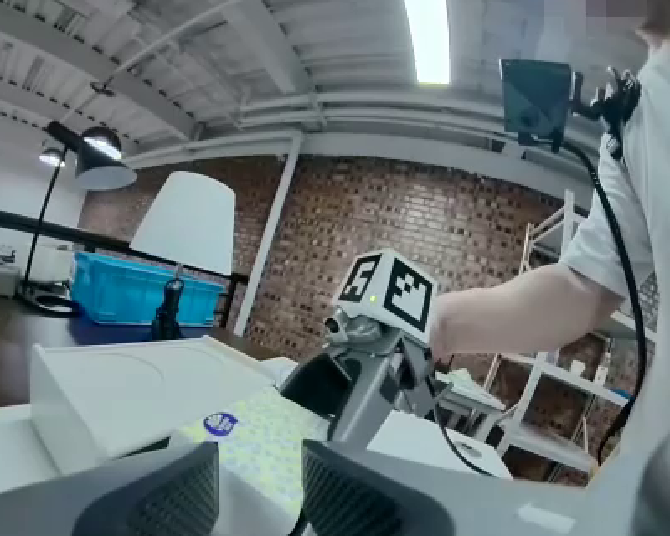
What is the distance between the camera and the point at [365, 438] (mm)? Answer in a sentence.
The point at [365, 438] appears at a camera distance of 156 millimetres.

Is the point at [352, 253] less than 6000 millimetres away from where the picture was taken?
Yes

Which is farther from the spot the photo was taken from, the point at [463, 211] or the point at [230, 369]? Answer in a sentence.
Comparing the point at [230, 369] and the point at [463, 211], the more distant object is the point at [463, 211].

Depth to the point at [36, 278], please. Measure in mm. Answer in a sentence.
The range from the camera to the point at [36, 278] is 409 millimetres.

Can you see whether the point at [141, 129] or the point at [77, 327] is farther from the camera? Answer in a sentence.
Of the two, the point at [141, 129] and the point at [77, 327], the farther is the point at [141, 129].

